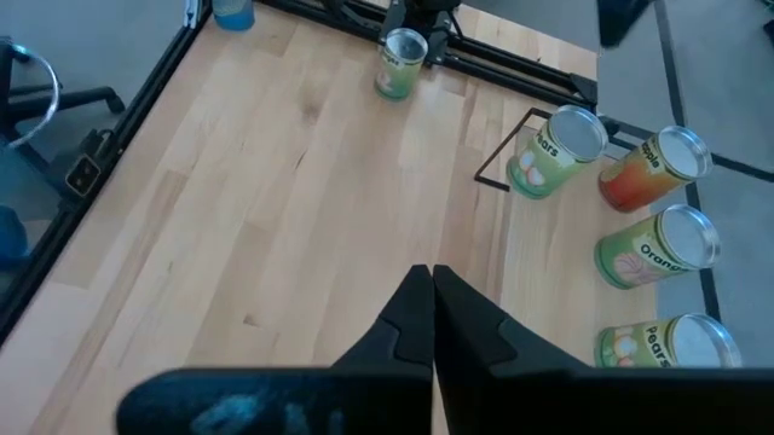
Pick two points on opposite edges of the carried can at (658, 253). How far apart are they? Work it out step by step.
Actual size ≈ 6.5 cm
Edges: (649, 218), (664, 277)
Size in pixels = √((664 − 649)² + (277 − 218)²) = 61 px
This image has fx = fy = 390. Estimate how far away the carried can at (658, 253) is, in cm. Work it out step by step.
Distance from the camera = focal length × actual size / size in pixels = 390 × 6.5 / 61 = 41.6 cm
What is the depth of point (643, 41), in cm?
241.1
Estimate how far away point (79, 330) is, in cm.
45.3
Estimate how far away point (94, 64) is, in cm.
152.5
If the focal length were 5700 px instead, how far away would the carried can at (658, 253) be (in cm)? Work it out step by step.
Distance from the camera = focal length × actual size / size in pixels = 5700 × 6.5 / 61 = 607.4 cm
